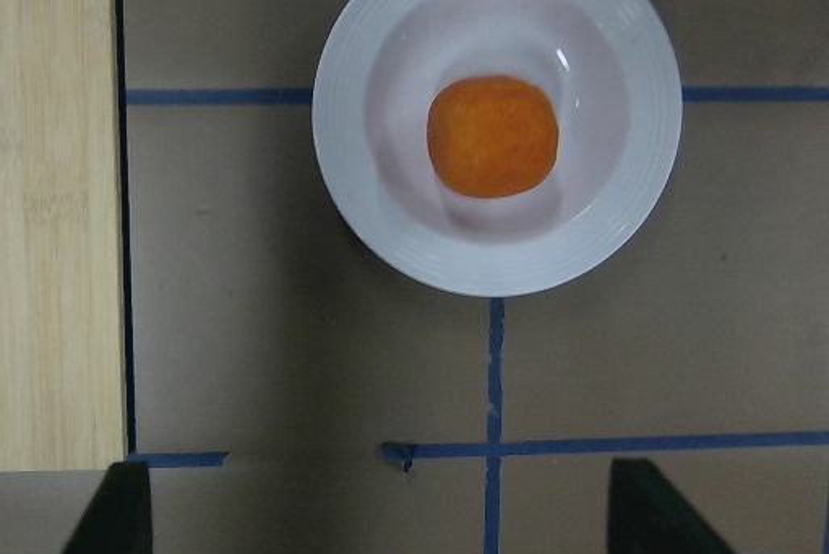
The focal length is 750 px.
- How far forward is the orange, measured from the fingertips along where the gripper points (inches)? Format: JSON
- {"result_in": 10.1}
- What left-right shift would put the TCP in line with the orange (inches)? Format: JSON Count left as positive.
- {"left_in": -3.3}
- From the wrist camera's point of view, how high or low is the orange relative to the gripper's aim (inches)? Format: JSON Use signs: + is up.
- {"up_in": 3.1}
